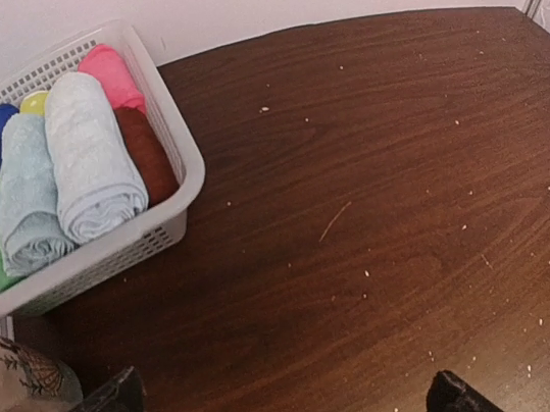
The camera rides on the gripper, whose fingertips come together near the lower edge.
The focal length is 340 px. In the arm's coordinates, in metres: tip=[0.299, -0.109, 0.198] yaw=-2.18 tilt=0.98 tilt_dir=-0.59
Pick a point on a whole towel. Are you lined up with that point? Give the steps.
Whole towel: at (104, 64)
Going straight down, the gripper lands at: (292, 405)
Offset right in the picture ~ -0.226 m
Offset up in the picture ~ 0.343 m
Picture right, in the arm's axes = (cos(yaw), sin(yaw)) = (cos(-2.18), sin(-2.18)) = (-0.572, -0.820)
Picture up, in the arm's axes = (-sin(yaw), cos(yaw)) = (0.820, -0.572)
Move = offset right * picture right + offset up * picture up = -0.226 * (-0.572, -0.820) + 0.343 * (0.820, -0.572) = (0.411, -0.011) m
Goal = tip + move = (0.299, -0.109) + (0.411, -0.011) = (0.710, -0.120) m
Length of the move = sqrt(0.411**2 + (-0.011)**2) = 0.411 m
Lined up (within 0.02 m)? 0.411 >= 0.02, so no
